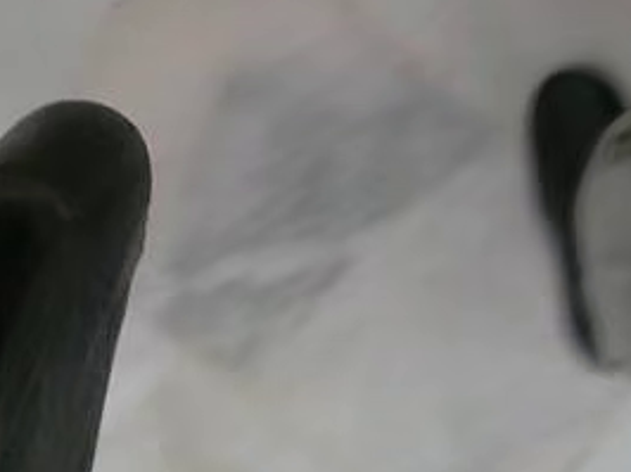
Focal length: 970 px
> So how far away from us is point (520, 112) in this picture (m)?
0.593
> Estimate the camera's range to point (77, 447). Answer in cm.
8.4
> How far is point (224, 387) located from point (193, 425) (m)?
0.034
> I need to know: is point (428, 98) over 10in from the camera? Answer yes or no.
Yes.
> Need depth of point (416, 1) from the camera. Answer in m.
0.588
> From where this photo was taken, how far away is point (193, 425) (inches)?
26.2
